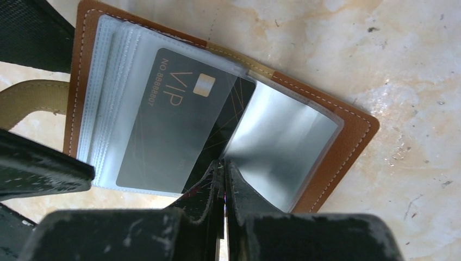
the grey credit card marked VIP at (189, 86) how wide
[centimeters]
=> Around 4.0 cm
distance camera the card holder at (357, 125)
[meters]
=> Around 0.120 m
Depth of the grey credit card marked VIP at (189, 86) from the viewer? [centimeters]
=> Around 11.9 cm
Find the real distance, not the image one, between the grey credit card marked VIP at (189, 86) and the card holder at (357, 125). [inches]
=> Around 3.5 in
